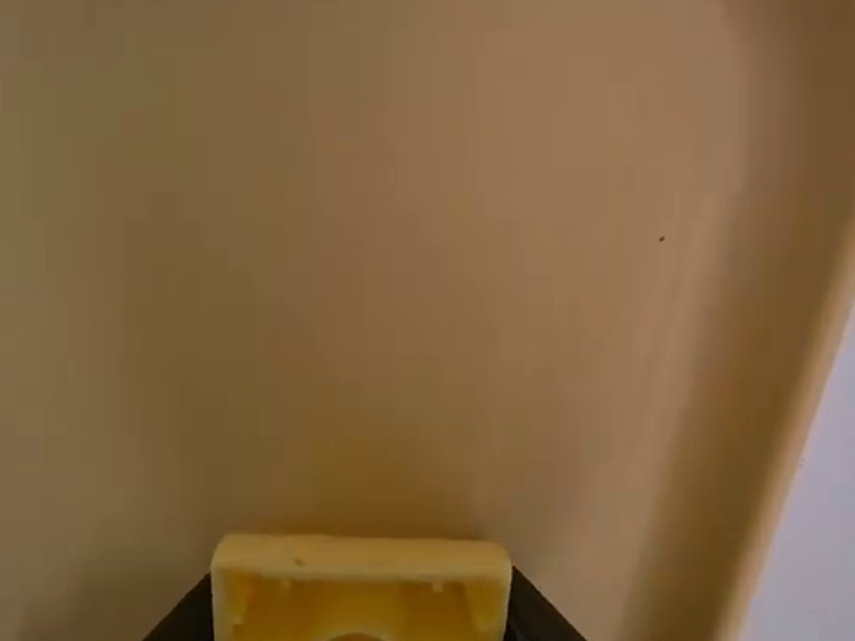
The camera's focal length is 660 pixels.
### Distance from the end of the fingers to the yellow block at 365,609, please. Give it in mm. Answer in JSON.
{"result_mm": 19}

